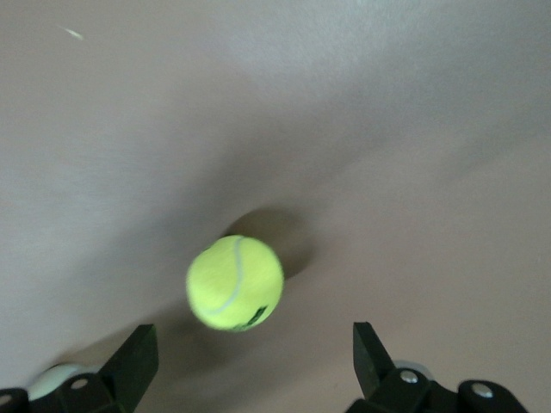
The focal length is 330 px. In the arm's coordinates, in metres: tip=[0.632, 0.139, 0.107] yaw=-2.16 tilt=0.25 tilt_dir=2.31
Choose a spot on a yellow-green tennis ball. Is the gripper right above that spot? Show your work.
Yellow-green tennis ball: at (236, 275)
Spot straight below the gripper: (268, 247)
Gap right in the picture ~ -0.019 m
Gap up in the picture ~ -0.006 m
Picture right, in the arm's axes = (cos(yaw), sin(yaw)) = (cos(-2.16), sin(-2.16)) = (-0.556, -0.831)
Picture up, in the arm's axes = (-sin(yaw), cos(yaw)) = (0.831, -0.556)
Move = gap right * picture right + gap up * picture up = -0.019 * (-0.556, -0.831) + (-0.006) * (0.831, -0.556) = (0.006, 0.019) m
New position = tip + move = (0.632, 0.139) + (0.006, 0.019) = (0.638, 0.158) m
Distance to move = sqrt(0.006**2 + 0.019**2) = 0.01992 m
Lined up (within 0.02 m)? 0.01992 < 0.02, so yes
